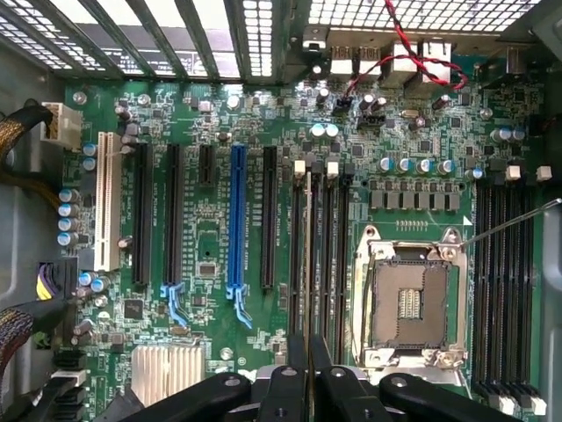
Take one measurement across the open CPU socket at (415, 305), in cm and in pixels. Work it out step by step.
Physical size ≈ 7.8 cm
Edge pixels: (351, 304), (465, 306)
Size in pixels = sqrt((465 - 351)^2 + (306 - 304)^2) = 114 px
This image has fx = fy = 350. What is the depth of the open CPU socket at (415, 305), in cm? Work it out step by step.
Depth = focal length * physical size / size in pixels = 350 * 7.8 / 114 = 23.9 cm
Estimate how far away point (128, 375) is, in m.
0.226
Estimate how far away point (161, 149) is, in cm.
22.8
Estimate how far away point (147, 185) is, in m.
0.225
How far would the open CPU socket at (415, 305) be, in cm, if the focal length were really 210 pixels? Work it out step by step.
Depth = focal length * physical size / size in pixels = 210 * 7.8 / 114 = 14.4 cm
